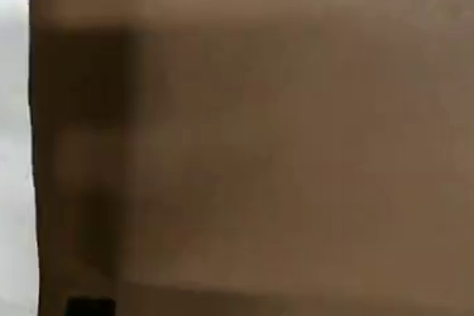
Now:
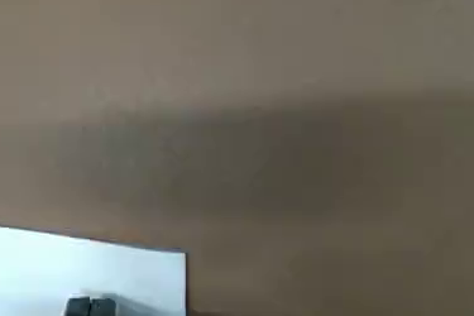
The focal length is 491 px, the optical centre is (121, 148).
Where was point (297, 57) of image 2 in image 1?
out of view
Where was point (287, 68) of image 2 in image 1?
out of view
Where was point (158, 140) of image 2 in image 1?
out of view
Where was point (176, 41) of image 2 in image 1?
out of view
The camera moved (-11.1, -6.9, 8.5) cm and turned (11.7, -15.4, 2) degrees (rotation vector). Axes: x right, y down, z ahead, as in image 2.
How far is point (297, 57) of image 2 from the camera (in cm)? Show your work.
Match in image 1: out of view, so can't triangulate
Estimated depth ~ 12.7 cm
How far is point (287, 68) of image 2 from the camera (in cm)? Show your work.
Match in image 1: out of view, so can't triangulate
Estimated depth ~ 12.9 cm
